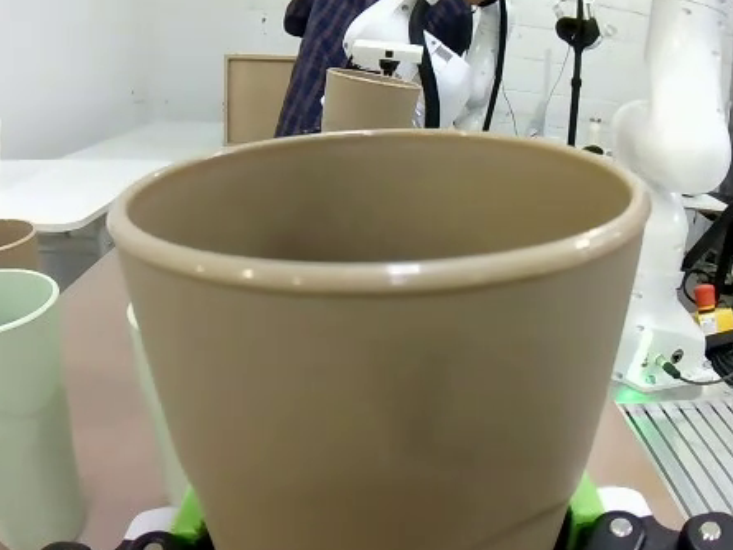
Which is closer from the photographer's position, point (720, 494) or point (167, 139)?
point (720, 494)

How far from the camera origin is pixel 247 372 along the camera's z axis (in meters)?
0.063

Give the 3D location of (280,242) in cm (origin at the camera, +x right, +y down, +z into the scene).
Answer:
(-1.7, -0.6, 11.9)

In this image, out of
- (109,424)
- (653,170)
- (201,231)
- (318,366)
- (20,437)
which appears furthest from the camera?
(653,170)

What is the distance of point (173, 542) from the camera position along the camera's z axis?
96 mm

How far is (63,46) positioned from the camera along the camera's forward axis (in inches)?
88.63

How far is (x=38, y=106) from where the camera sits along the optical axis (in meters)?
2.096

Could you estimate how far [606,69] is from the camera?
129.83 inches

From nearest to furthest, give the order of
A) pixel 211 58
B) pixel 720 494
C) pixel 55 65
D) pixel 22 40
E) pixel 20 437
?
1. pixel 20 437
2. pixel 720 494
3. pixel 22 40
4. pixel 55 65
5. pixel 211 58

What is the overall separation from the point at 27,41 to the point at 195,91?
1.563m

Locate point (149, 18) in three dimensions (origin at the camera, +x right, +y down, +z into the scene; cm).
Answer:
(-131.7, -157.7, 326.7)

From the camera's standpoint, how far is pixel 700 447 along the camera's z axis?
2.253ft

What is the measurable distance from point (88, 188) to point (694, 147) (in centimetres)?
114.3

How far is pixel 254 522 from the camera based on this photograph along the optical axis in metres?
0.077

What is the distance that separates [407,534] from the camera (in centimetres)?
7.3

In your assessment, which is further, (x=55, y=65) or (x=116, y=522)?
(x=55, y=65)

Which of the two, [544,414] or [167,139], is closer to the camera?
[544,414]

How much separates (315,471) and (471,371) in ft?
0.073

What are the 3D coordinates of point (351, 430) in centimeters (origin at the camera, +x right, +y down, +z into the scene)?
(-0.2, 1.7, 6.4)

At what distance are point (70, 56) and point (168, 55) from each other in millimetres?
1102

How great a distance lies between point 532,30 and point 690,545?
9.978ft

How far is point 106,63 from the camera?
274.8cm

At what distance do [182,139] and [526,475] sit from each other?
252.2cm
